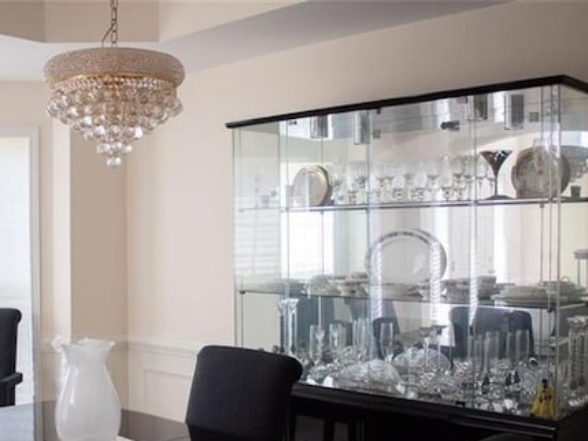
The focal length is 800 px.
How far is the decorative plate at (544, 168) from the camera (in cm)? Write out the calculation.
Edge pixels: (510, 171), (570, 171)
True size ≈ 22.0 cm
Size in the image = 570 - 510 = 60 px
Depth = focal length × true size / size in the image = 800 × 22.0 / 60 = 293.3 cm
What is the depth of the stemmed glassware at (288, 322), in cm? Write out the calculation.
Edge pixels: (288, 297), (287, 354)
True size ≈ 27.7 cm
Size in the image = √((288 - 287)² + (354 - 297)²) = 57 px
Depth = focal length × true size / size in the image = 800 × 27.7 / 57 = 388.8 cm
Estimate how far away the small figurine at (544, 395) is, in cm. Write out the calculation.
Edge pixels: (546, 377), (542, 418)
True size ≈ 14.7 cm
Size in the image = √((546 - 542)² + (418 - 377)²) = 41 px
Depth = focal length × true size / size in the image = 800 × 14.7 / 41 = 286.8 cm
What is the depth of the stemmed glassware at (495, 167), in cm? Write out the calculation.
Edge pixels: (495, 149), (497, 199)
True size ≈ 19.5 cm
Size in the image = √((497 - 495)² + (199 - 149)²) = 50 px
Depth = focal length × true size / size in the image = 800 × 19.5 / 50 = 312.0 cm
